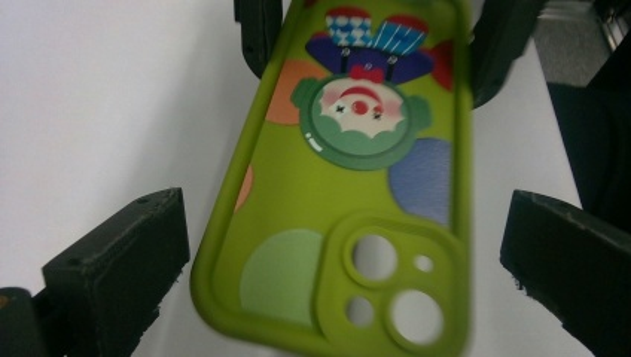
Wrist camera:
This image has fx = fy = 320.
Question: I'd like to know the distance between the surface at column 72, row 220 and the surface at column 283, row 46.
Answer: 0.142 meters

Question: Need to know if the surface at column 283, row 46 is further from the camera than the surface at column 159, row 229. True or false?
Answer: True

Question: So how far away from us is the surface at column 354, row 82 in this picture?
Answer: 0.103 meters

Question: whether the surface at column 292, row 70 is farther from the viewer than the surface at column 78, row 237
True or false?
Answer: False

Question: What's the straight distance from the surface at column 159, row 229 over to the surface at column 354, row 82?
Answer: 0.071 meters

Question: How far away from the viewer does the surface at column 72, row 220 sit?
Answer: 0.164 meters

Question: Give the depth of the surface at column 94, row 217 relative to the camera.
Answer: 0.165 meters

